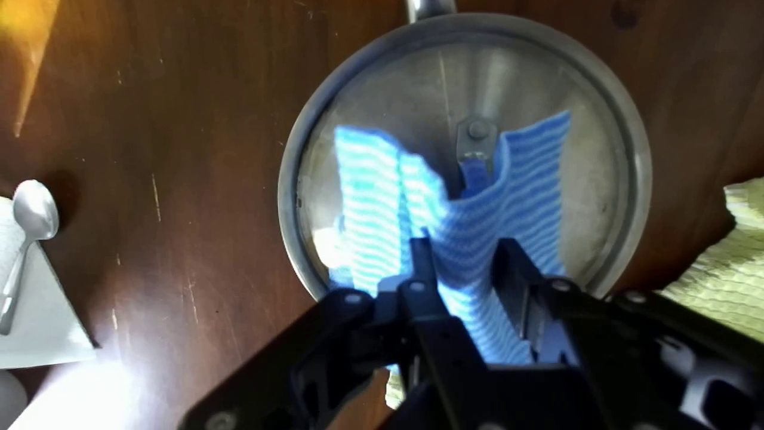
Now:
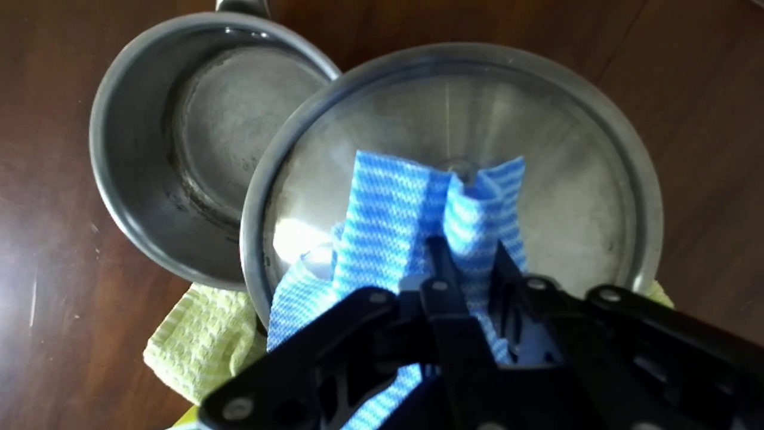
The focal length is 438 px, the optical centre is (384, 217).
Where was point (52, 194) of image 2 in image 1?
[259, 277]
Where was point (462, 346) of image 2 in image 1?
on the gripper
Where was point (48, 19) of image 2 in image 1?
[221, 121]
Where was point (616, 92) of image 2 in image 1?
out of view
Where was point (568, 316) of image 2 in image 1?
on the gripper
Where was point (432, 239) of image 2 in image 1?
moved
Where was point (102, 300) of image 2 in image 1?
hidden
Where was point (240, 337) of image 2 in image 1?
hidden
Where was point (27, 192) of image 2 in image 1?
[238, 282]
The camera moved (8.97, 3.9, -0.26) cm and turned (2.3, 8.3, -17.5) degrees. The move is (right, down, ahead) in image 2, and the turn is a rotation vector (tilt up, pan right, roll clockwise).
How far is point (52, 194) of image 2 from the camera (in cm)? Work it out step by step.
Match in image 1: (259, 277)
Lens distortion: small
With the camera's turn undone = (259, 277) rotated by (-2.3, -8.3, 17.5) degrees = (171, 246)
Shift in x = 171 - 52 = 119 px
Pixels from centre = 171 - 384 = -213 px
Depth = (focal length * move right - pixels from centre * move ahead) / shift = (438 * 8.97 - (-213) * (-0.26)) / 119 = (3928.86 - 55.38) / 119 = 3873.48 / 119 = 32.6 cm
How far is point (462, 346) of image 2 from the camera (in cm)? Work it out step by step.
Match in image 1: it moves with the camera, so can't triangulate
Depth ~ 9.4 cm
